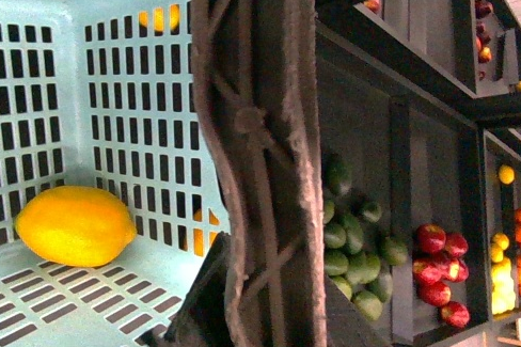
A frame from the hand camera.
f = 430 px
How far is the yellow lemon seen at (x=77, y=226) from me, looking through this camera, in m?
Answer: 0.310 m, roughly.
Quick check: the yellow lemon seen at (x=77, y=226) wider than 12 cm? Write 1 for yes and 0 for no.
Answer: 0
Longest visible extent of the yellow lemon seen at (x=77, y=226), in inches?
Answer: Around 3.5 in, longest side.
